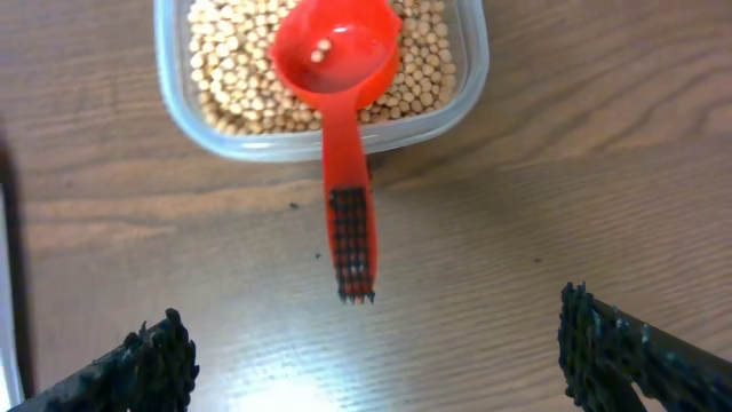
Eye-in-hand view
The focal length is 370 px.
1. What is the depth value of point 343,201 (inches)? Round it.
About 6 in from the camera.
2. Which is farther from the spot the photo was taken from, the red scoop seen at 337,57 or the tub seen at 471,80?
the red scoop
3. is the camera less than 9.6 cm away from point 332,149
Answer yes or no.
No.
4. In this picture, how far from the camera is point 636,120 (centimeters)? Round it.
Point 636,120 sits about 26 cm away.
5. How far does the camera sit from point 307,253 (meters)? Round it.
The depth is 0.24 m.
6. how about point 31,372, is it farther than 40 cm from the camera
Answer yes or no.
No.
